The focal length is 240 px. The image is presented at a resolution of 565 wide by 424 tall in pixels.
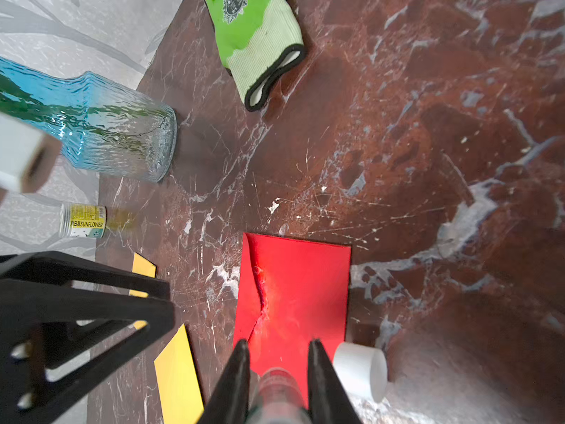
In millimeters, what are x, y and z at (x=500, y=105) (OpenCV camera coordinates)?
(105, -48, 118)

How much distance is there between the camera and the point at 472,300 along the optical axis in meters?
0.117

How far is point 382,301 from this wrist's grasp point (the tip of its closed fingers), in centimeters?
7.9

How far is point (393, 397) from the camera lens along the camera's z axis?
135 millimetres

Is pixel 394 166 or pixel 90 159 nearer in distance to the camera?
pixel 394 166

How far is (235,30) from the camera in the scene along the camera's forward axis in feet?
0.839

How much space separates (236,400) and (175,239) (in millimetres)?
302

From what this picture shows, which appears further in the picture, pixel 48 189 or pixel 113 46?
pixel 48 189

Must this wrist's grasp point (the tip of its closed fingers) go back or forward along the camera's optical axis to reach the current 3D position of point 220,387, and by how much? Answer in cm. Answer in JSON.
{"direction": "back", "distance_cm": 2.5}

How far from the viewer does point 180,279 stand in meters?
0.315

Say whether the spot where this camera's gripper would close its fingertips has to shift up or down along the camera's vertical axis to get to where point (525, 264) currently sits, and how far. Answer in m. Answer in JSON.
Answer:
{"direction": "up", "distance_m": 0.030}

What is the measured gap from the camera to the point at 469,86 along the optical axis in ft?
0.415

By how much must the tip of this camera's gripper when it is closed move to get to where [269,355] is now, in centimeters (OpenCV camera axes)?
(-0.9, 5.9, 10.1)

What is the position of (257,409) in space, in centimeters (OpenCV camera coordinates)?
(-0.7, 5.5, 7.0)

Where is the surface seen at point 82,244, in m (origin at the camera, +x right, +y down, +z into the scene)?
(-0.596, 0.091, 0.695)

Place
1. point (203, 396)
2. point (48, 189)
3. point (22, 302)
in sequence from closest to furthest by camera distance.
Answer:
1. point (22, 302)
2. point (203, 396)
3. point (48, 189)

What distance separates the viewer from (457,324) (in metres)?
0.120

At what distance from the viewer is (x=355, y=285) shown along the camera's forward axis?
15.6 centimetres

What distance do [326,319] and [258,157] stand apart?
147 mm

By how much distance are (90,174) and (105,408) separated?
0.625 m

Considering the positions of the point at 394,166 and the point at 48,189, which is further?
the point at 48,189

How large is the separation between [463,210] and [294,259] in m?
0.112

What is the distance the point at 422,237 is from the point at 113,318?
0.561 feet

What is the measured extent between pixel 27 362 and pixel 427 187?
0.693 ft

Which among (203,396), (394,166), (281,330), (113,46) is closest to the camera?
(394,166)

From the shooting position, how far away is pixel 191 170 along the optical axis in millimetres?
322

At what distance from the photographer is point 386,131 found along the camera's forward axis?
15.3 cm
